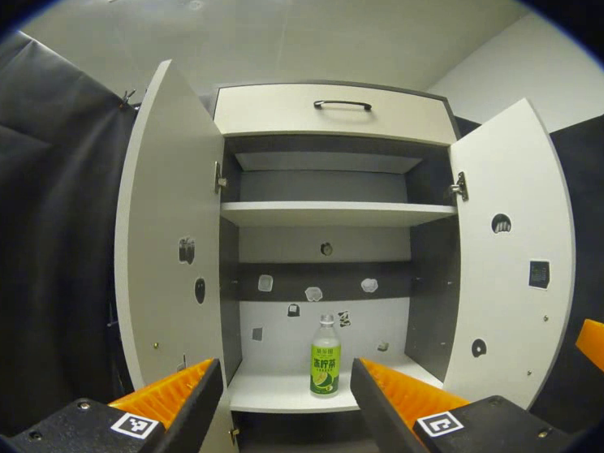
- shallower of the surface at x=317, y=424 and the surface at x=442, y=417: The surface at x=442, y=417.
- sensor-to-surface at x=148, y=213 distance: 212 mm.
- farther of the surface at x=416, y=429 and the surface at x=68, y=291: The surface at x=68, y=291.
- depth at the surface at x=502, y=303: 297 mm.
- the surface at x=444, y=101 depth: 492 mm.
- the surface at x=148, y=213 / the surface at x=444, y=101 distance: 656 mm.
